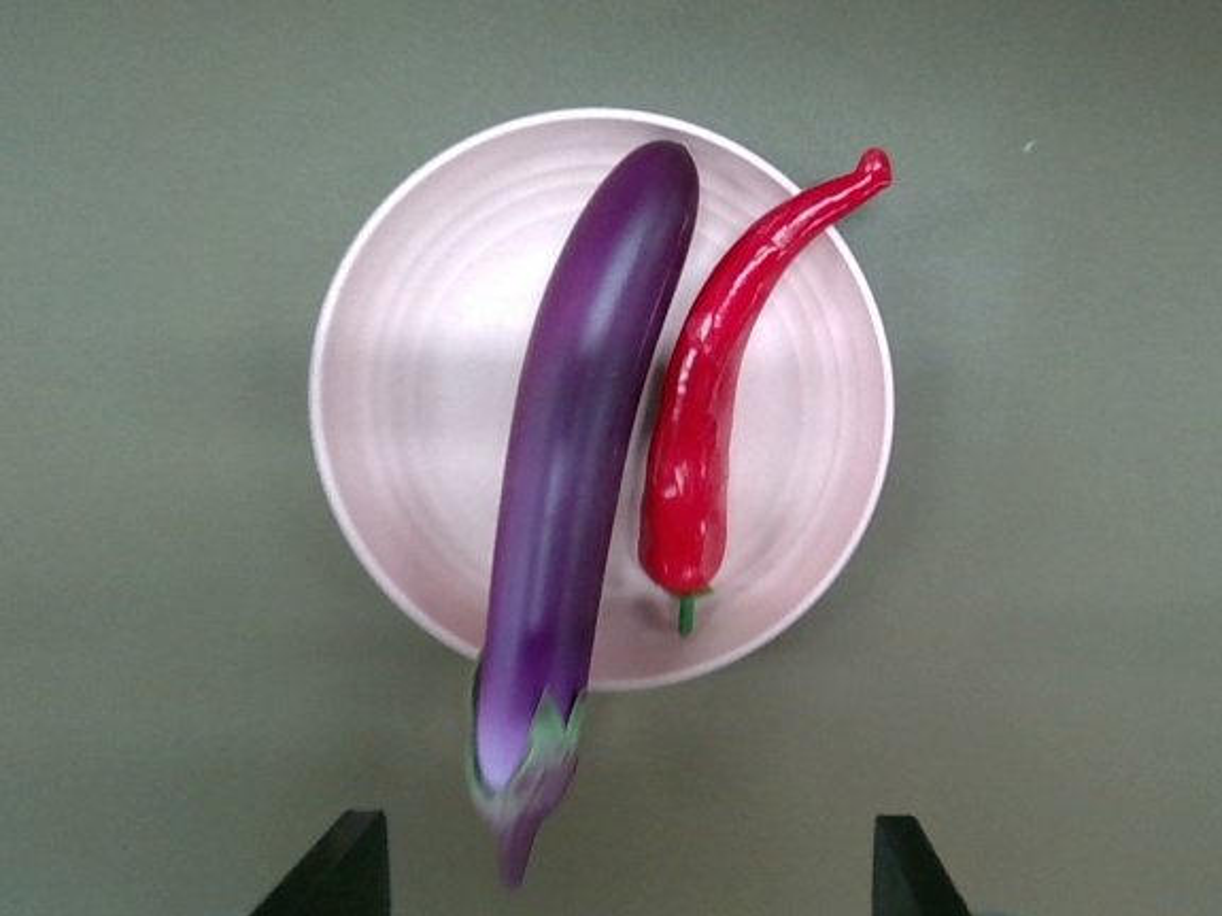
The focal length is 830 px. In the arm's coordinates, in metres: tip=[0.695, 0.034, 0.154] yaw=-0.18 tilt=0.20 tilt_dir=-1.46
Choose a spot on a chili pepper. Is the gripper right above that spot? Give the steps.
Chili pepper: pixel (683, 543)
Going straight down, the gripper lands at: (634, 570)
Gap right in the picture ≈ 0.018 m
Gap up in the picture ≈ 0.015 m
Picture right, in the arm's axes = (cos(yaw), sin(yaw)) = (cos(-0.18), sin(-0.18)) = (0.984, -0.179)
Picture up, in the arm's axes = (-sin(yaw), cos(yaw)) = (0.179, 0.984)
Move = gap right × picture right + gap up × picture up = 0.018 × (0.984, -0.179) + 0.015 × (0.179, 0.984) = (0.020, 0.012) m
Goal = tip + move = (0.695, 0.034) + (0.020, 0.012) = (0.715, 0.046) m
Length of the move = √(0.020² + 0.012²) = 0.023 m
Lined up (within 0.02 m)? 0.023 ≥ 0.02, so no
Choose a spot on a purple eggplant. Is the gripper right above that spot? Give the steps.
Purple eggplant: pixel (617, 275)
Going straight down, the gripper lands at: (634, 570)
Gap right in the picture ≈ -0.001 m
Gap up in the picture ≈ 0.108 m
Picture right, in the arm's axes = (cos(yaw), sin(yaw)) = (cos(-0.18), sin(-0.18)) = (0.984, -0.179)
Picture up, in the arm's axes = (-sin(yaw), cos(yaw)) = (0.179, 0.984)
Move = gap right × picture right + gap up × picture up = -0.001 × (0.984, -0.179) + 0.108 × (0.179, 0.984) = (0.018, 0.106) m
Goal = tip + move = (0.695, 0.034) + (0.018, 0.106) = (0.713, 0.140) m
Length of the move = √(0.018² + 0.106²) = 0.108 m
Lined up (within 0.02 m)? 0.108 ≥ 0.02, so no
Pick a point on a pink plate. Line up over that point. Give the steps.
Pink plate: pixel (436, 287)
Going straight down, the gripper lands at: (634, 570)
Gap right in the picture ≈ -0.063 m
Gap up in the picture ≈ 0.105 m
Picture right, in the arm's axes = (cos(yaw), sin(yaw)) = (cos(-0.18), sin(-0.18)) = (0.984, -0.179)
Picture up, in the arm's axes = (-sin(yaw), cos(yaw)) = (0.179, 0.984)
Move = gap right × picture right + gap up × picture up = -0.063 × (0.984, -0.179) + 0.105 × (0.179, 0.984) = (-0.043, 0.115) m
Goal = tip + move = (0.695, 0.034) + (-0.043, 0.115) = (0.652, 0.149) m
Length of the move = √((-0.043)² + 0.115²) = 0.123 m
Lined up already (within 0.02 m)? 0.123 ≥ 0.02, so no
